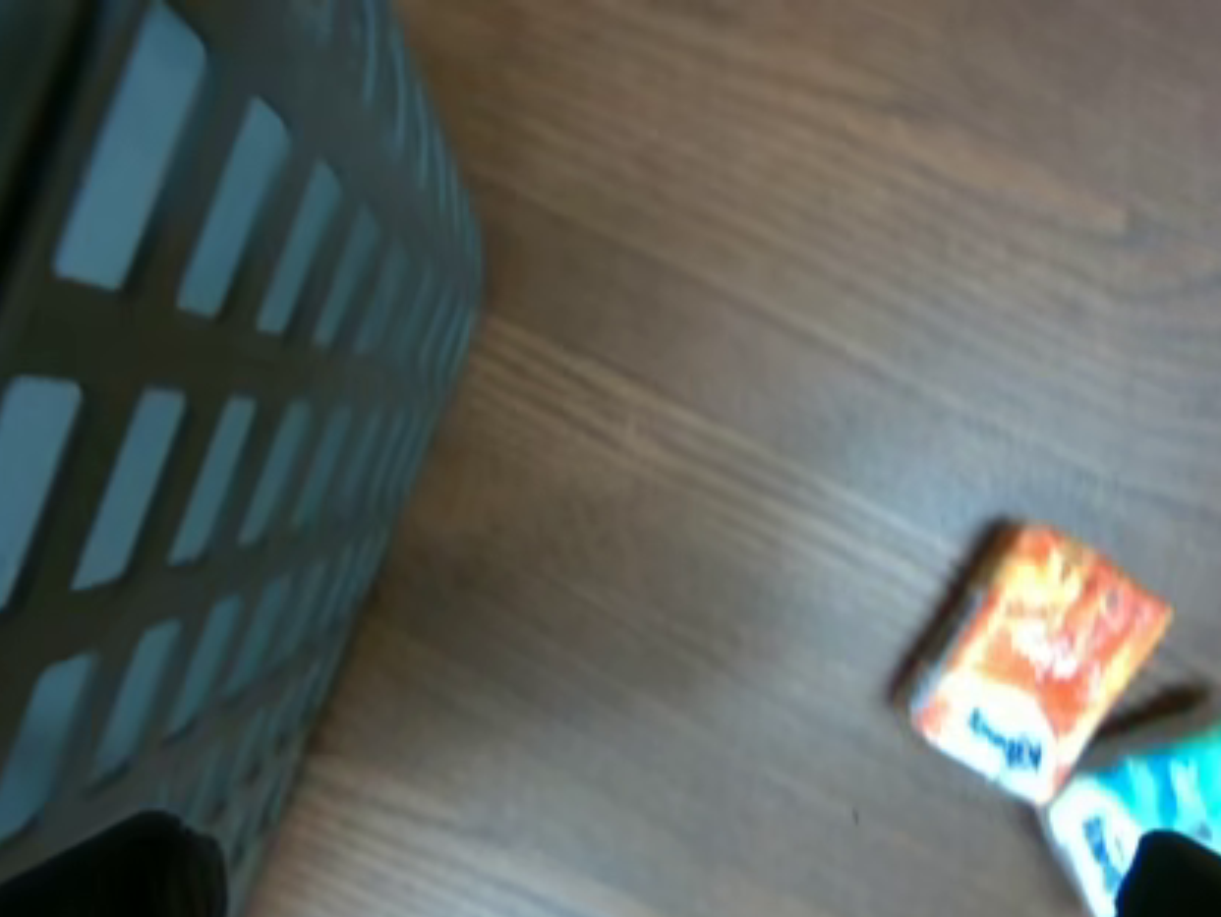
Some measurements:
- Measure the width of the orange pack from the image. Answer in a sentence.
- It's about 5.2 cm across.
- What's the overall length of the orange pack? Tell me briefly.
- 7.6 cm, roughly.
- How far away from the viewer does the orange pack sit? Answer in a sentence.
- That's 29.8 cm.
